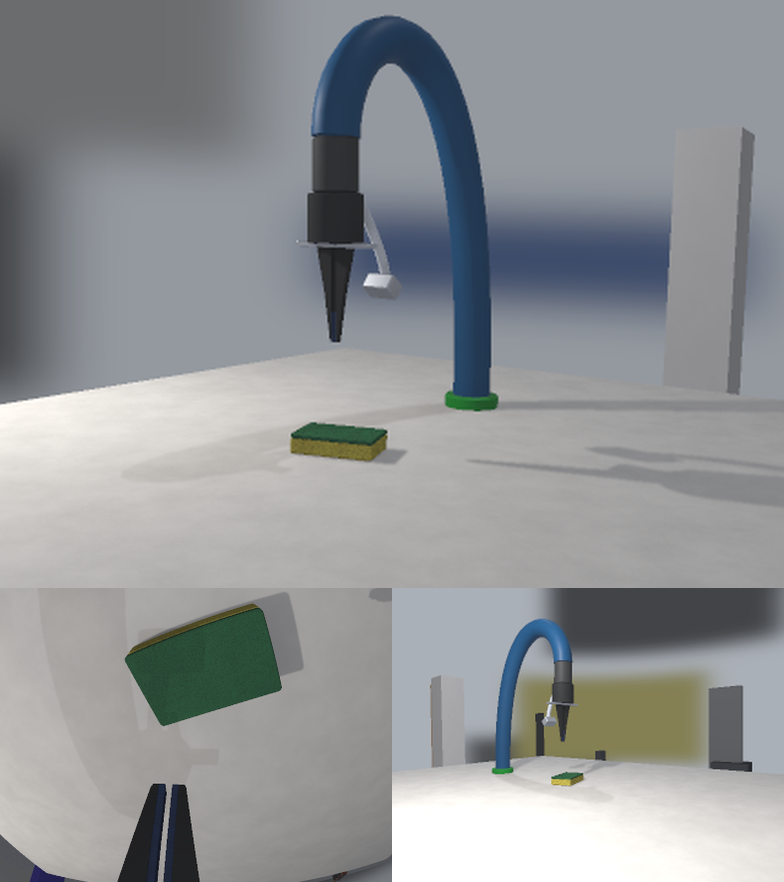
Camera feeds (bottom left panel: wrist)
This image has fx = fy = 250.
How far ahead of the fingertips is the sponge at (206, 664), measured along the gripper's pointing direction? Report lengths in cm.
Close to 11.6 cm.

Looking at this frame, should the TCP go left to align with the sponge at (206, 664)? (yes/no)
No

